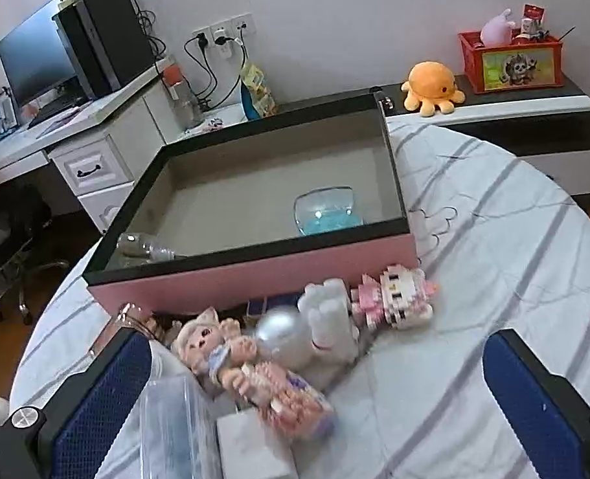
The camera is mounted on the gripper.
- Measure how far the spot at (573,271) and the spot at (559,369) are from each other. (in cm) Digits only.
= 8.3
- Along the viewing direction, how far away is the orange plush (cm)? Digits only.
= 107.6
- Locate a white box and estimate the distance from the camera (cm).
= (254,457), 19.8 cm
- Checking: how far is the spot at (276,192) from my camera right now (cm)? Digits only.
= 42.6
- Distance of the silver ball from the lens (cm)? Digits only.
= 24.5
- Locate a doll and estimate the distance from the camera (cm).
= (225,353), 24.5 cm
